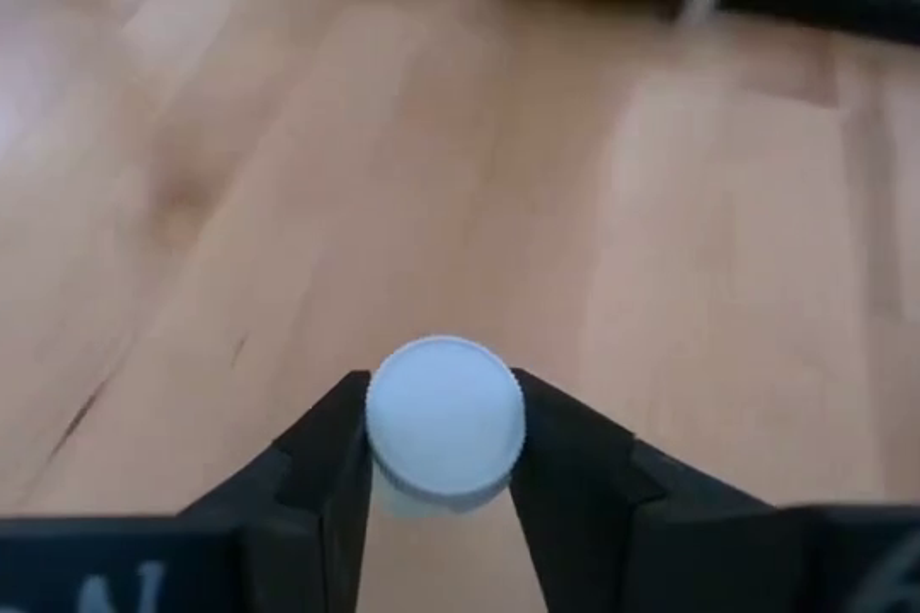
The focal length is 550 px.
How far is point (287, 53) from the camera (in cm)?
25.7
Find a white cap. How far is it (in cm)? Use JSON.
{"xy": [445, 392], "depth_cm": 9.1}
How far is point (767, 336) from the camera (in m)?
0.186
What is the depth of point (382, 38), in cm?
26.3
